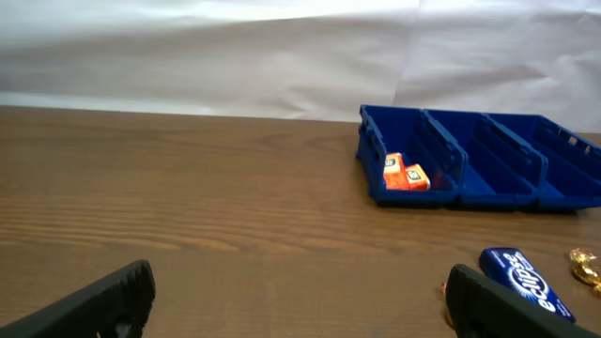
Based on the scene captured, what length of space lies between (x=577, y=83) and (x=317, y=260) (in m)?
0.643

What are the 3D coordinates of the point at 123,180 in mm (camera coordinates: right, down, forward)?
(-233, 15, 413)

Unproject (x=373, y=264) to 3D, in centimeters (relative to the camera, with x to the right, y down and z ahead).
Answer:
(8.3, 9.9, 31.7)

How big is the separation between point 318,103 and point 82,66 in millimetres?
447

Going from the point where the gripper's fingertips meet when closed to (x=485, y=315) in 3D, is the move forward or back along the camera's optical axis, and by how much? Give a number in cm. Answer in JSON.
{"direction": "back", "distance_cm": 2.5}

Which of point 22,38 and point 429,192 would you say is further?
point 22,38

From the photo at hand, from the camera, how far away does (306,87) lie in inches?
22.70

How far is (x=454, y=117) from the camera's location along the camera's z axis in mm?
482

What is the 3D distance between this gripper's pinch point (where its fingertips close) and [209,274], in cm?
22.4

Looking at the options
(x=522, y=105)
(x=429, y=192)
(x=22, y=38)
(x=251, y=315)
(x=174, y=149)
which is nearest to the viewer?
(x=251, y=315)

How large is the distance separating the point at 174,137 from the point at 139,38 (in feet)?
0.621

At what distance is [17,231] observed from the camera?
32.5 cm

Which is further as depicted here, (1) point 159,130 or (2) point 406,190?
(1) point 159,130

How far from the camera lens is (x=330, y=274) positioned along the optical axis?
11.89 inches

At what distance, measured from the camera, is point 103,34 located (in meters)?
0.530

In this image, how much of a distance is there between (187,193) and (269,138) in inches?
7.68

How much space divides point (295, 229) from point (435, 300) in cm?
15.8

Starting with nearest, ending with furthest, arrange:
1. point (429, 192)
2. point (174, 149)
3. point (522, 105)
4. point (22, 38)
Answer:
point (429, 192) → point (174, 149) → point (22, 38) → point (522, 105)

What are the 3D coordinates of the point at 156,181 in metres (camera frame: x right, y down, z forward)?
(-0.188, 0.016, 0.416)

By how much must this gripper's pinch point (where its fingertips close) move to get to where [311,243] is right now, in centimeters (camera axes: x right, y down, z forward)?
(1.9, 4.6, 24.0)

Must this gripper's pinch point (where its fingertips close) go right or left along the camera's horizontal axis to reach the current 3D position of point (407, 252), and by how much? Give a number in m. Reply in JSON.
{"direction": "right", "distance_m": 0.124}

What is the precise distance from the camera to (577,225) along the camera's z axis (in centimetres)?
38.5

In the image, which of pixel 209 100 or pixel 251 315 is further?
pixel 209 100

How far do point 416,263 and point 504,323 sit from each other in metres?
0.276

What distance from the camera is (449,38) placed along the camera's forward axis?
526 mm

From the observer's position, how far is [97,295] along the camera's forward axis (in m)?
0.076

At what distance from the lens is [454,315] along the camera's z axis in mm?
86
